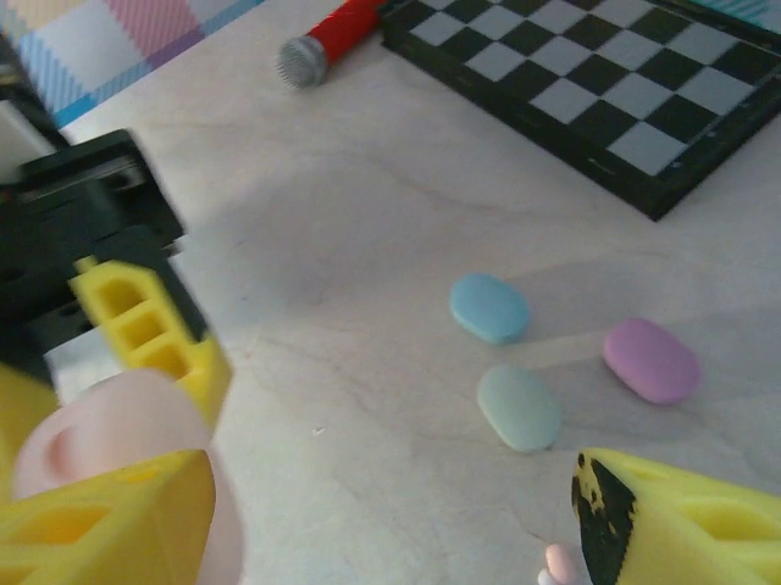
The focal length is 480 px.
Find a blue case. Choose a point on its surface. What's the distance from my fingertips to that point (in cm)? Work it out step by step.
Where the fingertips would meet: pixel (392, 474), depth ≈ 9.3 cm
Blue case: pixel (489, 306), depth ≈ 34.3 cm
Ahead = object depth − fingertip depth = 34.3 − 9.3 = 25.0 cm
Right of the fingertips ≈ 7.4 cm
Down from the fingertips ≈ -2.6 cm
Total distance = √(ahead² + right² + down²) = √(25.0² + 7.4² + (-2.6)²) = 26.2 cm
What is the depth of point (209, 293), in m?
0.425
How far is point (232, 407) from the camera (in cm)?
37.0
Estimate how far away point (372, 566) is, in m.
0.302
